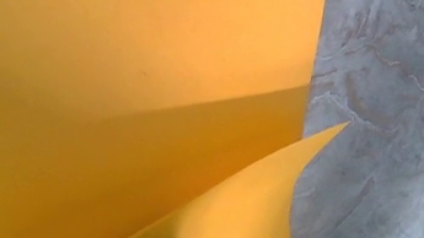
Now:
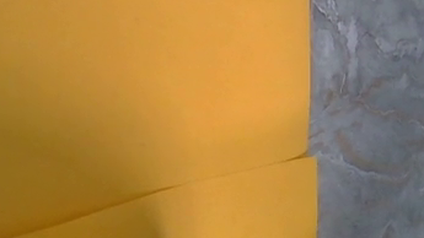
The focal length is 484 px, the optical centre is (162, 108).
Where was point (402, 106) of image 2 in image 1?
[407, 59]
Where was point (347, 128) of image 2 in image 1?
[357, 71]
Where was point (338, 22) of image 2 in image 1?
out of view
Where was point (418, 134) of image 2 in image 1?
[413, 90]
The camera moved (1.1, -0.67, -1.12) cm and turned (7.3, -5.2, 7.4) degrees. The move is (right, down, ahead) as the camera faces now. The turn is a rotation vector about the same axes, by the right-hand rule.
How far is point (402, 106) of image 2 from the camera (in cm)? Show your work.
Match in image 1: (407, 59)
Lens distortion: small
Without the rotation = (407, 59) rotated by (-7.3, 5.2, -7.4) degrees = (457, 84)
Disparity in x = 457 − 402 = 55 px
Pixels from centre = 457 − 162 = 295 px
Depth = (focal length × move right − pixels from centre × move ahead) ÷ disparity = (484 × 1.1 − 295 × (-1.12)) ÷ 55 = (532.4 − (-330.4)) ÷ 55 = 862.8 ÷ 55 = 15.7 cm
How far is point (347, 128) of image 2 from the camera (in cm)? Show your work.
Match in image 1: (357, 71)
Lens distortion: small
Without the rotation = (357, 71) rotated by (-7.3, 5.2, -7.4) degrees = (406, 104)
Disparity in x = 406 − 347 = 59 px
Pixels from centre = 406 − 162 = 244 px
Depth = (focal length × move right − pixels from centre × move ahead) ÷ disparity = (484 × 1.1 − 244 × (-1.12)) ÷ 59 = (532.4 − (-273.28)) ÷ 59 = 805.68 ÷ 59 = 13.7 cm
